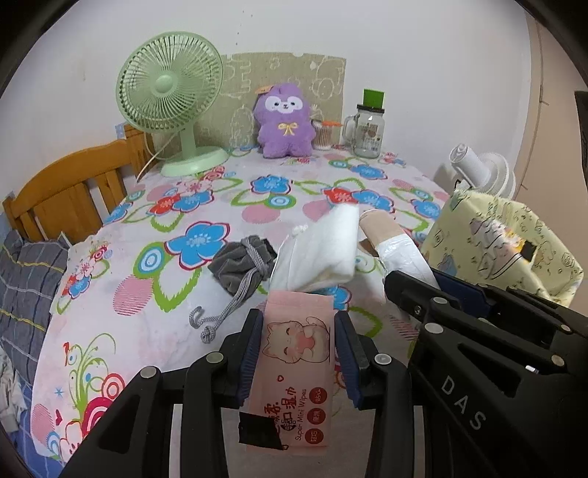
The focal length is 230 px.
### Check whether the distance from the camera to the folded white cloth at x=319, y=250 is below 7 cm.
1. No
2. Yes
1.

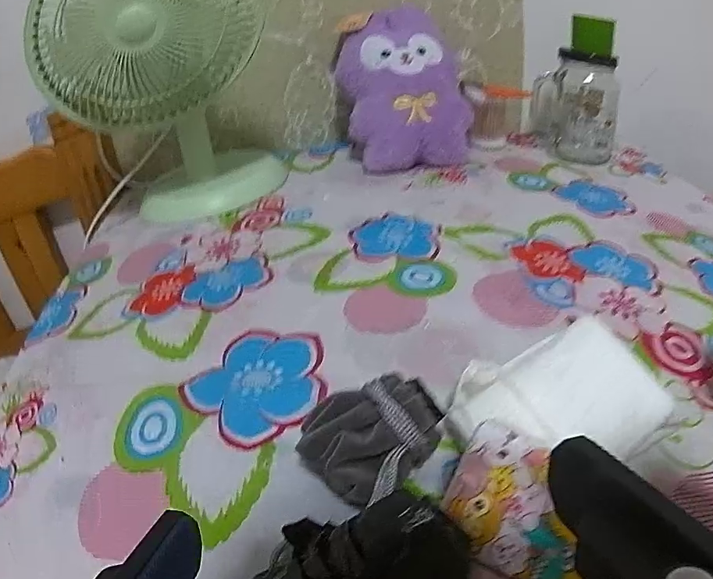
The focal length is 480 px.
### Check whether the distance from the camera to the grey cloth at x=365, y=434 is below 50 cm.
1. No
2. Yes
2.

